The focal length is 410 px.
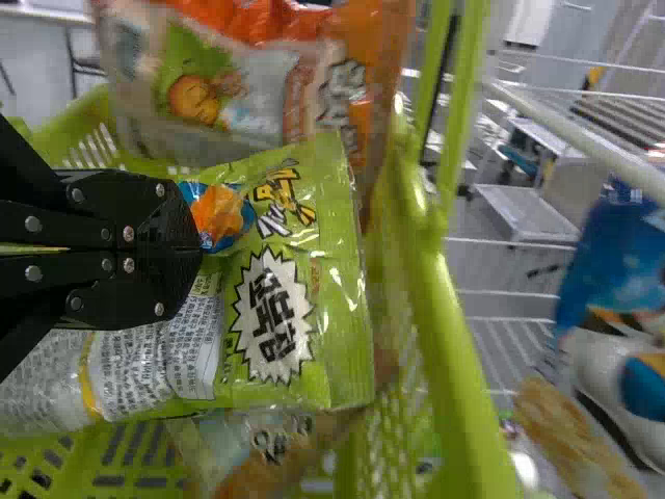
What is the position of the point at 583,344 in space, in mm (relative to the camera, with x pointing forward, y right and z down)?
(343, 208, 83)

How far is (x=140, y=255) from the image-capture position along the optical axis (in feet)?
0.45

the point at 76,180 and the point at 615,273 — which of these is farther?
the point at 615,273

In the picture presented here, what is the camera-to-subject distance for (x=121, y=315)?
0.418ft

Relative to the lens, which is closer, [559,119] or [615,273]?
[559,119]

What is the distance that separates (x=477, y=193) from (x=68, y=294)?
249.3 cm

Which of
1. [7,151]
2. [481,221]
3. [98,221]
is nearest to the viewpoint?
[7,151]

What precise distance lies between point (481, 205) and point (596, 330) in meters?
2.13

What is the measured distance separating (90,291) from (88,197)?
2.7 cm

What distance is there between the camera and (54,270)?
0.336 feet

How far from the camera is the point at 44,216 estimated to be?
10.0 cm

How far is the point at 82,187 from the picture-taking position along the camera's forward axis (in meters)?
0.11

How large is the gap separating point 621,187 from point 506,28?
0.17 meters

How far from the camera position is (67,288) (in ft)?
0.36

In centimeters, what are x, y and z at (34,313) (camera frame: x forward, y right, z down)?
(10.1, -7.5, 1.7)

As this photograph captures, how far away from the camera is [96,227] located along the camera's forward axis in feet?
0.38

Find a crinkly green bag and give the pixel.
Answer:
(275, 333)

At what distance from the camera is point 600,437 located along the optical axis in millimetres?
315
